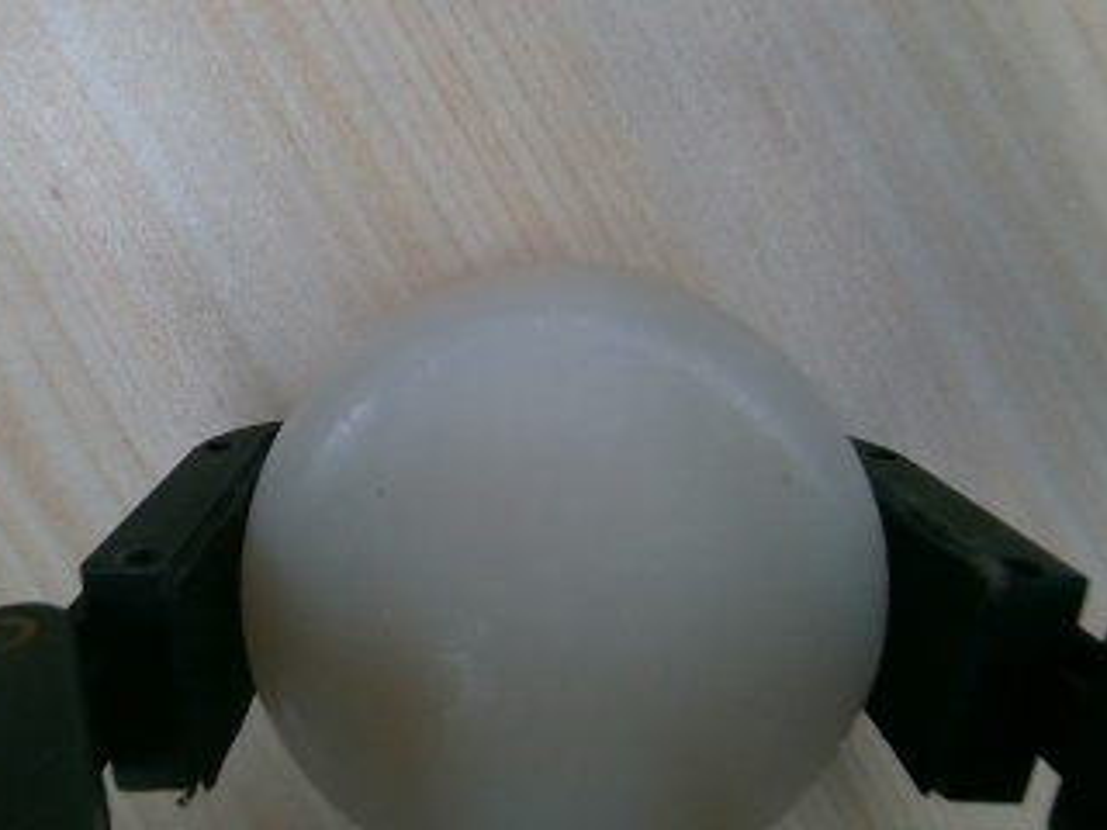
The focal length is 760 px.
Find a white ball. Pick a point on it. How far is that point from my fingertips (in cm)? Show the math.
Where the fingertips would meet: pixel (521, 458), depth ≈ 11.2 cm
White ball: pixel (569, 558), depth ≈ 6.9 cm
Forward = object depth - fingertip depth = 6.9 - 11.2 = -4.3 cm
Right of the fingertips ≈ 0.1 cm
Down from the fingertips ≈ 0.7 cm
Straight-line distance = √(forward² + right² + down²) = √((-4.3)² + 0.1² + 0.7²) = 4.4 cm
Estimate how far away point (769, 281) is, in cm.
10.0
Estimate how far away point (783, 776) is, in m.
0.073
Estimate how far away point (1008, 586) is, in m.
0.063
